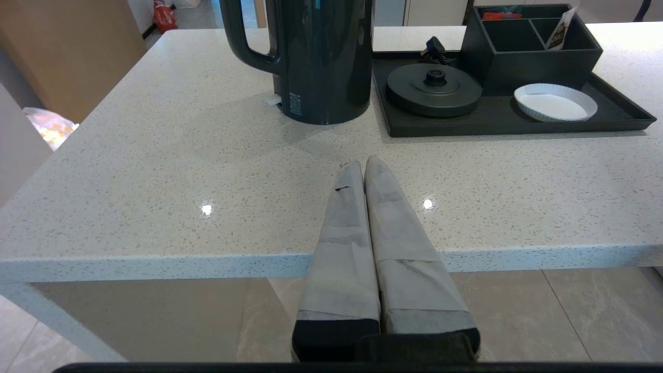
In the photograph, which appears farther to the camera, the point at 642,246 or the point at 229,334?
the point at 229,334

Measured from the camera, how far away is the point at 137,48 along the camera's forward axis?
5.935 ft

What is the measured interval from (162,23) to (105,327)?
2395mm

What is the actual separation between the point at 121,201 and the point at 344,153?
0.256 meters

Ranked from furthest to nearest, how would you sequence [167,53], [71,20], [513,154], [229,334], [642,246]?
[71,20] > [229,334] > [167,53] > [513,154] > [642,246]

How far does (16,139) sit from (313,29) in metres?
1.107

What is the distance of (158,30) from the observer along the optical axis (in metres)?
2.298

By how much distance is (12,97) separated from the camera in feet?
3.155

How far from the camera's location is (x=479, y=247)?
0.319m

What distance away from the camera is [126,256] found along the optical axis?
1.020ft

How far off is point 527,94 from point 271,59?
37.4 centimetres

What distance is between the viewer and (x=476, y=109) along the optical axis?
1.571 feet

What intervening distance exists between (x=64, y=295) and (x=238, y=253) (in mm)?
240

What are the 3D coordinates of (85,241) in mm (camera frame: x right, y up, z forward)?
(-239, -49, 323)

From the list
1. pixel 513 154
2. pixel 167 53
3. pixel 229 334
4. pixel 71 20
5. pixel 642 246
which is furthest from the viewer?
pixel 71 20

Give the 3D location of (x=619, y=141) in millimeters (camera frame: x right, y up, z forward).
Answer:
(382, 64, 437)

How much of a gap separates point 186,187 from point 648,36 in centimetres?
97.1

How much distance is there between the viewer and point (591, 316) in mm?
1120

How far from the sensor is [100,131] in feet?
1.503

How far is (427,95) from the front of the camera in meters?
0.463

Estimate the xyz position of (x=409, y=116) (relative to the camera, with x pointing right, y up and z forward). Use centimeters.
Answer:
(10.9, 10.3, 46.6)

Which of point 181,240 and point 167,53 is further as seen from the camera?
point 167,53
